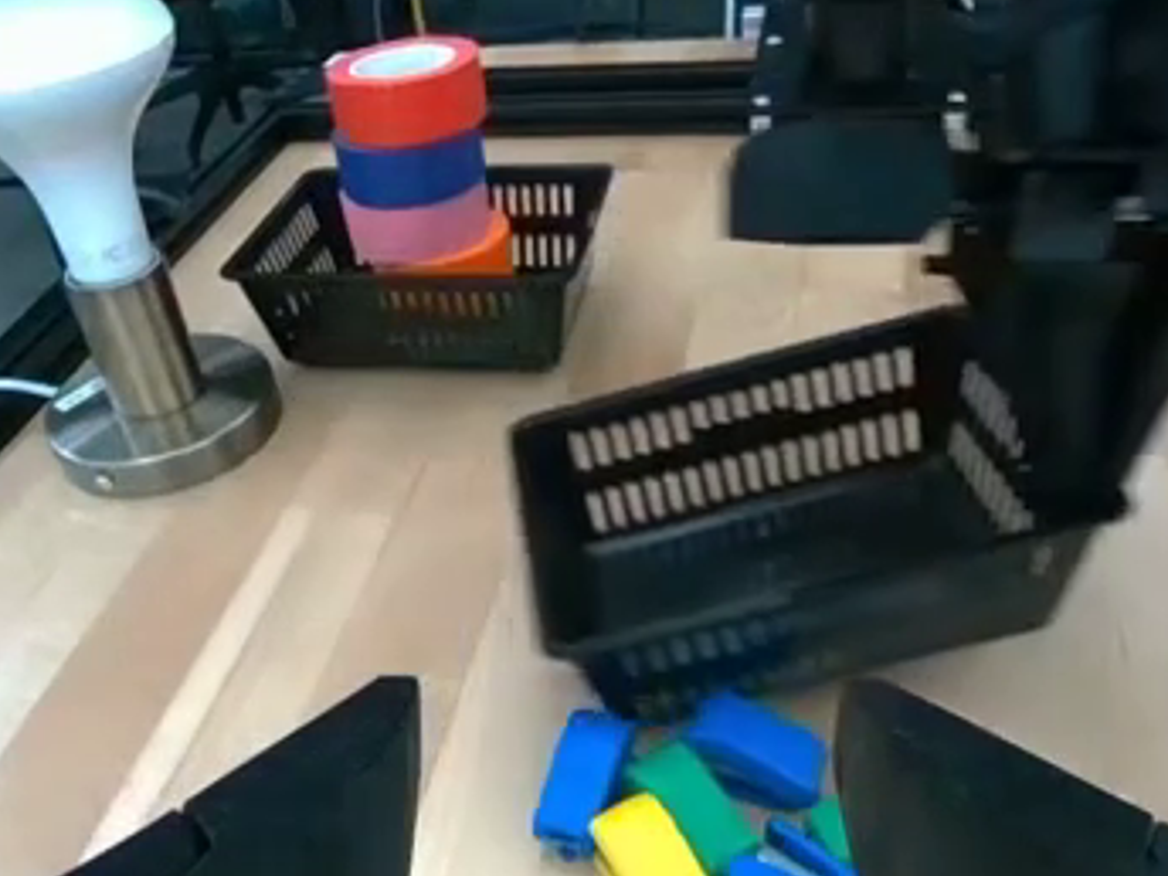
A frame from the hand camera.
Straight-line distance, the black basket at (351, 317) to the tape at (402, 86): 10.1 cm.
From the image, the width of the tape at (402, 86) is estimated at 6.1 cm.
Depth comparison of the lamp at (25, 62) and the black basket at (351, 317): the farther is the black basket.
